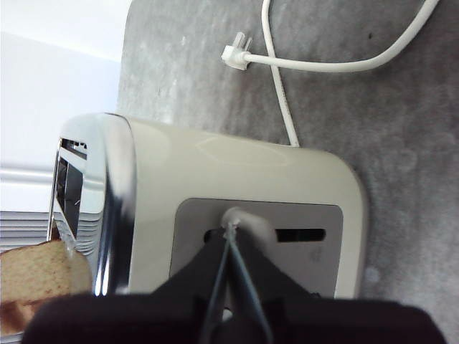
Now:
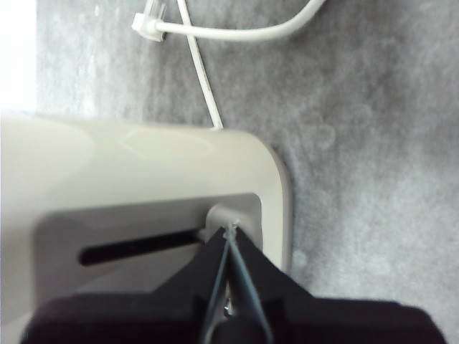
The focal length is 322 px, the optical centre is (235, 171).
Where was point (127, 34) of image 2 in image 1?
[211, 62]
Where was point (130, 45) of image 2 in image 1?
[213, 72]
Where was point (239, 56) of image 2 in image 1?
[321, 85]
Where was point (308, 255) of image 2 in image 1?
[382, 272]
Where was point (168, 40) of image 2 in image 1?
[251, 69]
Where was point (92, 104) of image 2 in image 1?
[171, 122]
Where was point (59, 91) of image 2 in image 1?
[140, 109]
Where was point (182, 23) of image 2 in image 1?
[267, 55]
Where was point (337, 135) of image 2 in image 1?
[418, 160]
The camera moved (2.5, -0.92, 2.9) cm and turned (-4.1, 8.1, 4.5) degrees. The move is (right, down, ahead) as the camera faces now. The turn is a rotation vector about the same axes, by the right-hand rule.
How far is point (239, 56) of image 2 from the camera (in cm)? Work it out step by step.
Same point in image 1: (321, 85)
Lens distortion: small
Corrected for the turn = (321, 85) rotated by (4.1, -8.1, -4.5) degrees = (267, 58)
Parallax in x = 267 - 239 = 28 px
Pixels from centre = 267 - 235 = 32 px
Depth = (focal length * move right - pixels from centre * move ahead) / parallax = (322 * 2.5 - 32 * 2.9) / 28 = (805 - 92.8) / 28 = 712.2 / 28 = 25.4 cm
